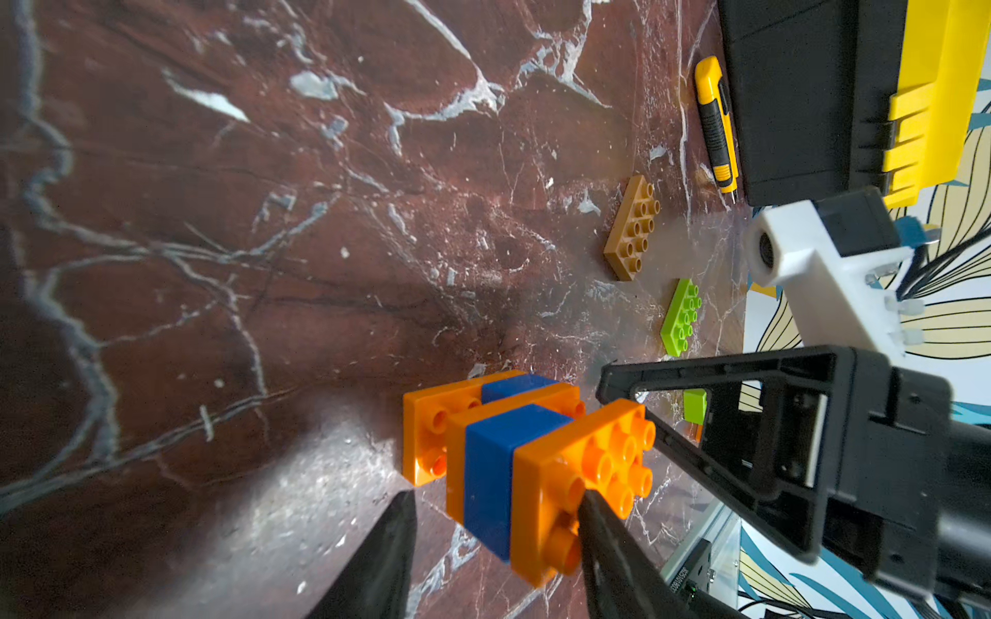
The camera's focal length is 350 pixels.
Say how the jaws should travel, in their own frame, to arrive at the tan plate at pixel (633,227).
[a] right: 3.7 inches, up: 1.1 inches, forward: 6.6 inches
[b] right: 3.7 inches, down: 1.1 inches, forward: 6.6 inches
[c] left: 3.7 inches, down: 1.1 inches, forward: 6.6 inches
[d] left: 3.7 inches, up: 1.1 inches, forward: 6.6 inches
[a] right: 3.7 inches, up: 1.1 inches, forward: 6.6 inches
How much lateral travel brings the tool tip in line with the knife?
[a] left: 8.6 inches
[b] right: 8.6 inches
[b] right: 8.6 inches
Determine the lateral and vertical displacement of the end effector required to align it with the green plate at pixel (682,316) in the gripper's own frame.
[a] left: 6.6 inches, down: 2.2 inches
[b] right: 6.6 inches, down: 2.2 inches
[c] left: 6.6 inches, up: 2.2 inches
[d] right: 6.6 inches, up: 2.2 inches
[b] right: 6.6 inches, down: 2.2 inches
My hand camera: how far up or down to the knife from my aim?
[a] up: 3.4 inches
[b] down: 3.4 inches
[a] up: 3.4 inches
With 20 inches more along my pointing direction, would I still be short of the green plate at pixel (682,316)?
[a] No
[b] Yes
[a] No
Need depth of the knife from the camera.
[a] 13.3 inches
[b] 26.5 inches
[a] 13.3 inches
